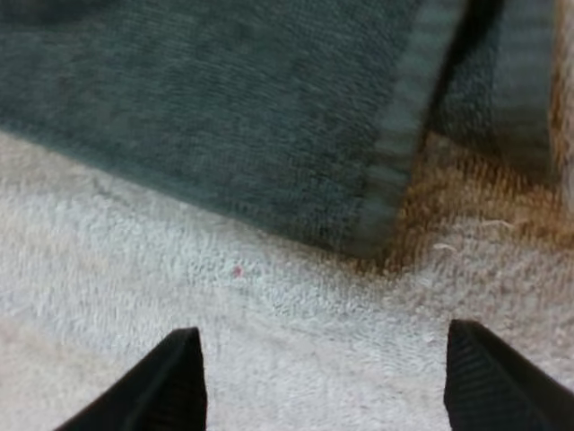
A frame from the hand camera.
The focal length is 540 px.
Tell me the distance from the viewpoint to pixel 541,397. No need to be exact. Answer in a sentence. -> Its depth is about 8 centimeters.
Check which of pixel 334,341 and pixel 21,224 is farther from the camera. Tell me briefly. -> Farther: pixel 21,224
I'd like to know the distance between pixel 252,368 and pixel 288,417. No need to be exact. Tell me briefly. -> About 2 centimeters, straight-line.
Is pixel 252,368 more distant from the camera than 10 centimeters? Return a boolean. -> true
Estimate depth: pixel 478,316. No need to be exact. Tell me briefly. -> Close to 17 centimeters.
